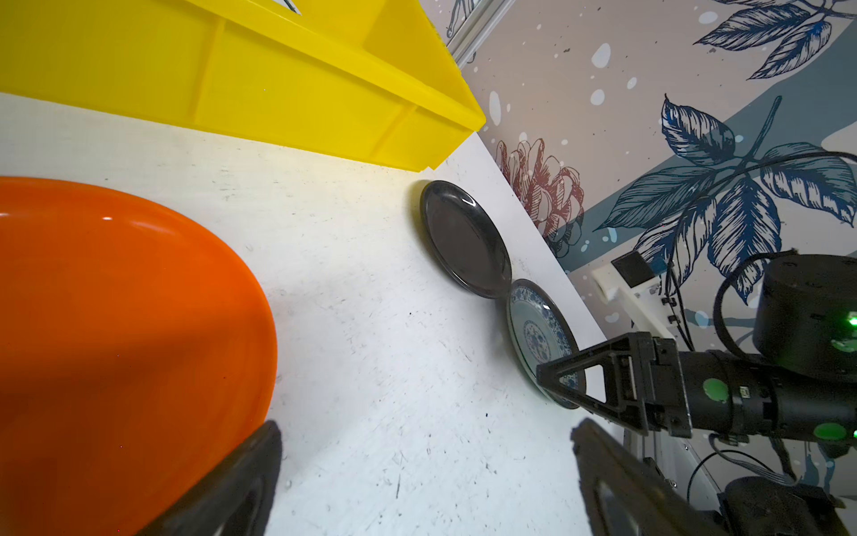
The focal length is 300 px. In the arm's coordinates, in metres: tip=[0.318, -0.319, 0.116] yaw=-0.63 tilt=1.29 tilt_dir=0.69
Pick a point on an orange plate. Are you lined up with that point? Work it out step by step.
Orange plate: pixel (116, 325)
Spot straight below the gripper: (297, 477)
Gap right in the picture ≈ -0.097 m
Gap up in the picture ≈ 0.042 m
Picture right, in the arm's axes = (cos(yaw), sin(yaw)) = (cos(-0.63), sin(-0.63)) = (0.808, -0.589)
Picture up, in the arm's axes = (-sin(yaw), cos(yaw)) = (0.589, 0.808)
Move = gap right × picture right + gap up × picture up = -0.097 × (0.808, -0.589) + 0.042 × (0.589, 0.808) = (-0.054, 0.091) m
New position = tip + move = (0.318, -0.319) + (-0.054, 0.091) = (0.264, -0.228) m
Length of the move = √((-0.054)² + 0.091²) = 0.106 m
Lined up (within 0.02 m)? 0.106 ≥ 0.02, so no
